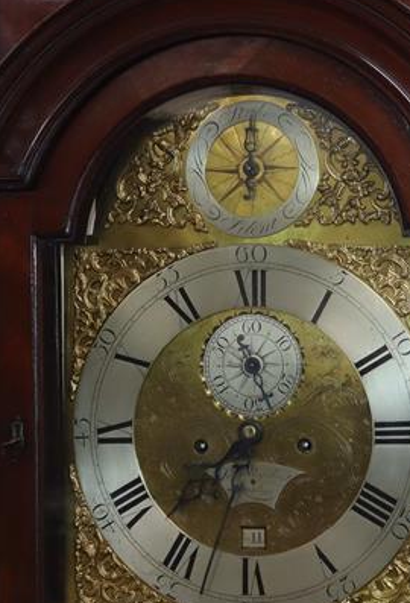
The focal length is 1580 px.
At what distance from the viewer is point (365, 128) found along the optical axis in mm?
1286

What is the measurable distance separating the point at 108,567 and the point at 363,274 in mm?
327

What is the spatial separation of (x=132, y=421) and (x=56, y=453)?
0.07m

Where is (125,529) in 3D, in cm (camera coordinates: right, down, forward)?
(-7, 19, 134)

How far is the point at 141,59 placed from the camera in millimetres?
1328

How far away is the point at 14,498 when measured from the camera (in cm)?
135

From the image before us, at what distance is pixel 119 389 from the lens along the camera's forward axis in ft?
4.41

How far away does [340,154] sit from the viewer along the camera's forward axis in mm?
1304

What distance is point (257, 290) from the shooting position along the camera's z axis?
4.33 feet

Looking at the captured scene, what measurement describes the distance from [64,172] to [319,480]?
1.10 feet

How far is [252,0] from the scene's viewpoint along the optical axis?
129 cm

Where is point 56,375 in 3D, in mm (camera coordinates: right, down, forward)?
(-126, 63, 1352)

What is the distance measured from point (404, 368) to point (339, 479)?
4.2 inches

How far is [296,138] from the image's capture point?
131 cm

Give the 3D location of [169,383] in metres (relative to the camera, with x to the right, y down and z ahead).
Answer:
(-0.03, 0.07, 1.33)

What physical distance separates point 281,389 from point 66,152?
0.89 feet

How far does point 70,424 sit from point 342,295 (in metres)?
0.26

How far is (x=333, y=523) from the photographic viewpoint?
1.30 meters
